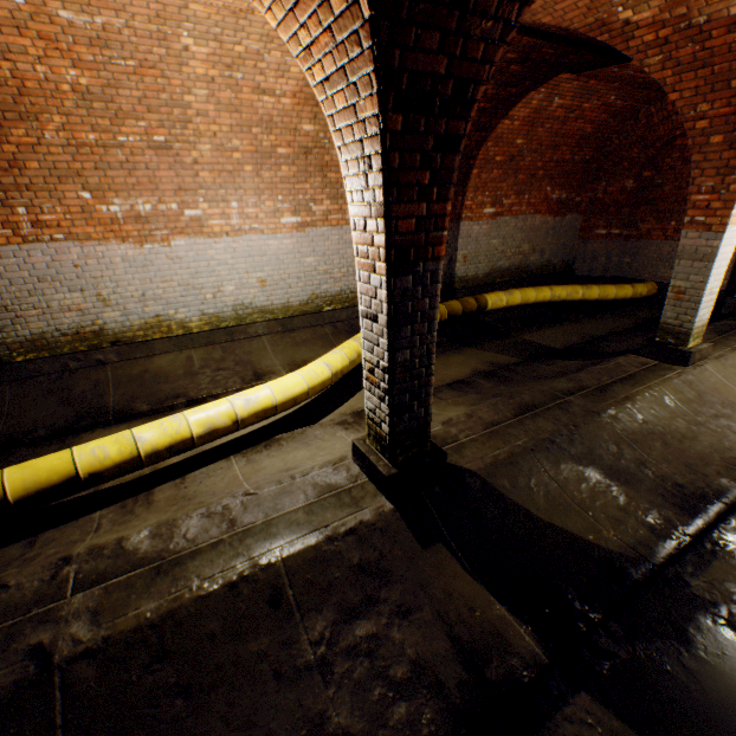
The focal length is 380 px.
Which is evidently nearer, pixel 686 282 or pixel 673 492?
pixel 673 492

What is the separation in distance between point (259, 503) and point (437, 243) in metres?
2.48

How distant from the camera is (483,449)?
3746 mm

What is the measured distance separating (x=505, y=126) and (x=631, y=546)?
8087 millimetres

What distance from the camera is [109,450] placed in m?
3.56

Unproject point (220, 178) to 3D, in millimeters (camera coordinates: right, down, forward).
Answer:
(-2374, -3063, 6077)

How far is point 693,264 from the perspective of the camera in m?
5.09

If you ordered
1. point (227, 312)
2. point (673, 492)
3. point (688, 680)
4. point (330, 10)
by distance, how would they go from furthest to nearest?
point (227, 312)
point (673, 492)
point (688, 680)
point (330, 10)

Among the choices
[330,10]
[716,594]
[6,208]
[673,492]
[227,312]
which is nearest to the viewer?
[330,10]

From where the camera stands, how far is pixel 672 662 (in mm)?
2428

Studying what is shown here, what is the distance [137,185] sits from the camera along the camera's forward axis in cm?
560

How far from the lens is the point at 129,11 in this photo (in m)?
4.03

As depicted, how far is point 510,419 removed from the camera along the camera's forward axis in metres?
4.23

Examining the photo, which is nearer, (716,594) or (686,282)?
(716,594)

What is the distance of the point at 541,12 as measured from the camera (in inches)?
177

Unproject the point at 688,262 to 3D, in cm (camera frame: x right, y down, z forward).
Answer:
(436, -144, 515)

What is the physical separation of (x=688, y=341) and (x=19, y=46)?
29.4 ft

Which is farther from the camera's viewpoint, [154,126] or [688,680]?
[154,126]

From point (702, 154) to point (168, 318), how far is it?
8008mm

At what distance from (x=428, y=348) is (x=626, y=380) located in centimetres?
364

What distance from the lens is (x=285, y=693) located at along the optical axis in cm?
217

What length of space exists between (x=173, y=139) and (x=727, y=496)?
790 cm

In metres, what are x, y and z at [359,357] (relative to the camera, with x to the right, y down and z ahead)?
(-0.14, -0.16, 5.94)
